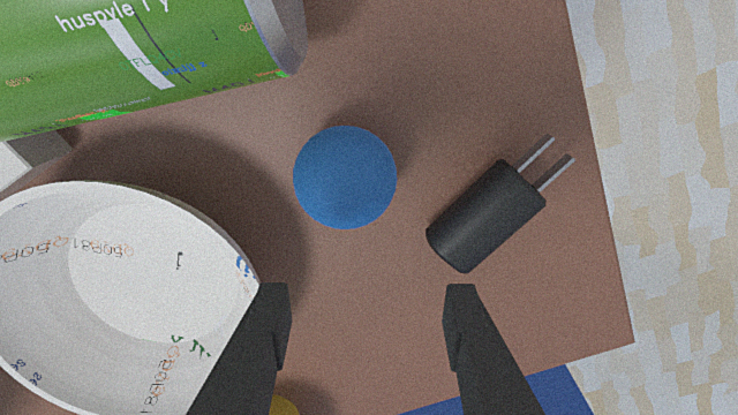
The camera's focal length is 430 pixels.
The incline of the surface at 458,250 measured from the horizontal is 2 degrees.
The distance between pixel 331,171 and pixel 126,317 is 13.7 cm.
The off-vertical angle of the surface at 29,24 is 73 degrees.
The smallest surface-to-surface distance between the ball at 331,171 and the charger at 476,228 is 2.5 cm.
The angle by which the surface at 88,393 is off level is 67 degrees.
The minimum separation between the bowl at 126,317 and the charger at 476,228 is 7.0 cm.
